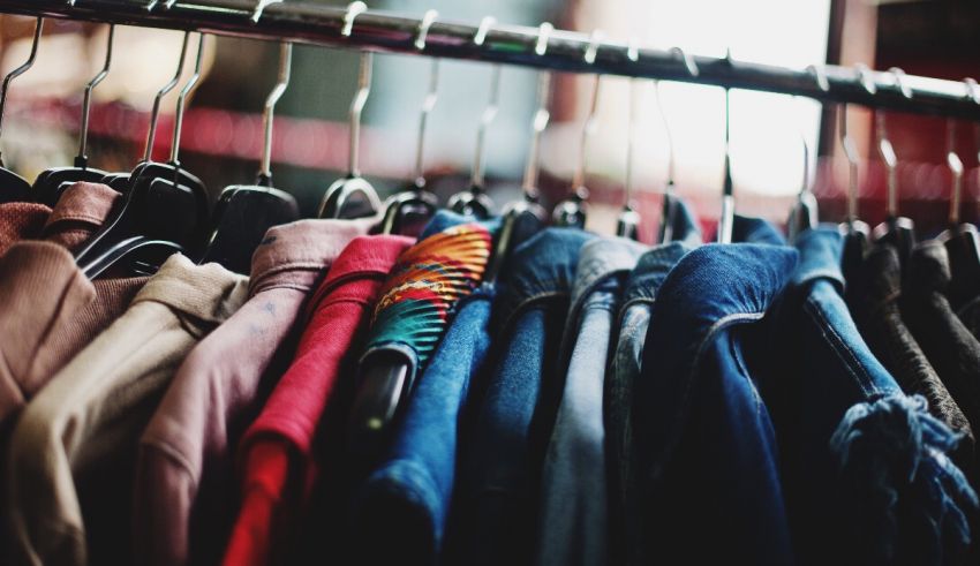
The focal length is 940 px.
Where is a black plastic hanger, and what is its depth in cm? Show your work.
Pixel: (153, 209)
Opposite edges: (96, 276), (204, 36)
Size in pixels = sqrt((204 - 96)**2 + (276 - 36)**2) = 263 px
Physical size ~ 16.1 cm
Depth = focal length * physical size / size in pixels = 940 * 16.1 / 263 = 57.5 cm
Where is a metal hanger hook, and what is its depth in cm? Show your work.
Pixel: (428, 96)
Opposite edges: (421, 186), (430, 10)
Size in pixels = sqrt((430 - 421)**2 + (186 - 10)**2) = 176 px
Physical size ~ 12.4 cm
Depth = focal length * physical size / size in pixels = 940 * 12.4 / 176 = 66.2 cm
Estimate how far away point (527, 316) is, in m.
0.52
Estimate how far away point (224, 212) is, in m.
0.58
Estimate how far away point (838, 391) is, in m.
0.47
